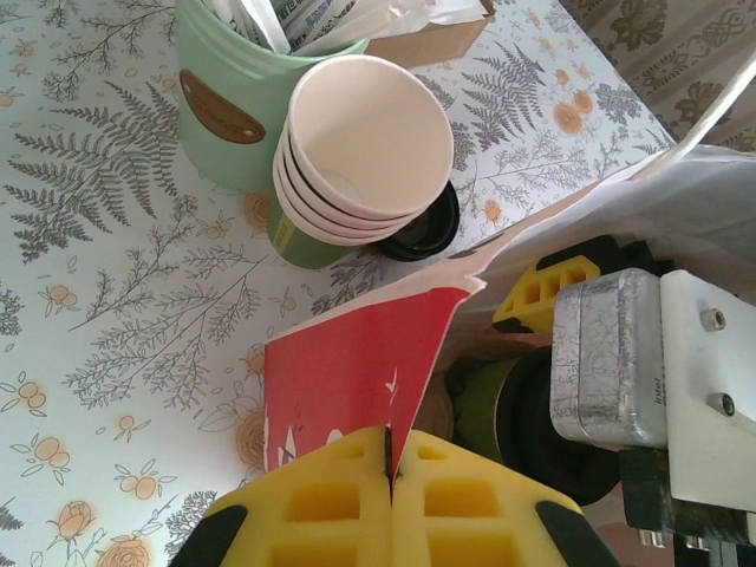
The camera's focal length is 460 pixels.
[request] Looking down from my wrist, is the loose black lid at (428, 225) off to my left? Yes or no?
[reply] No
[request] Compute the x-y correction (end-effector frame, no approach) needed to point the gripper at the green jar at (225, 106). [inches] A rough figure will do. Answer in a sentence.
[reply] It needs 4 in to the left and 2 in up.
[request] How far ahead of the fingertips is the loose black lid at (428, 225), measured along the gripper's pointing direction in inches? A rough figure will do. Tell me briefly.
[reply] Roughly 12 in ahead of the tips.
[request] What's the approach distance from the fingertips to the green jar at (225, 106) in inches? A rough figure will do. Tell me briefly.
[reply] About 8 in along the axis.
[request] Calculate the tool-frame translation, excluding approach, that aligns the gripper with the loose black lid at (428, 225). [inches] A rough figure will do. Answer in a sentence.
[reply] The alignment correction needed for the loose black lid at (428, 225) in the gripper's own frame is 1 in to the right and 2 in down.
